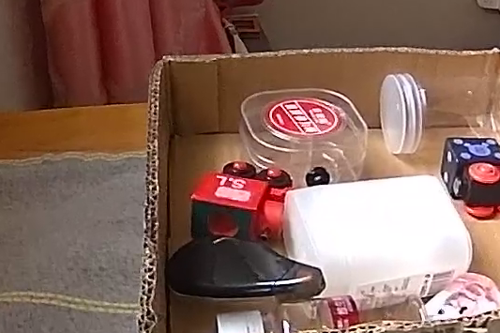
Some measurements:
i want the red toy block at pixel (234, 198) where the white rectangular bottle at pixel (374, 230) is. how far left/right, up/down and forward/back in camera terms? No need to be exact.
6 centimetres to the right, 2 centimetres down, 6 centimetres back

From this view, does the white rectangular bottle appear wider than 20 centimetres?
No

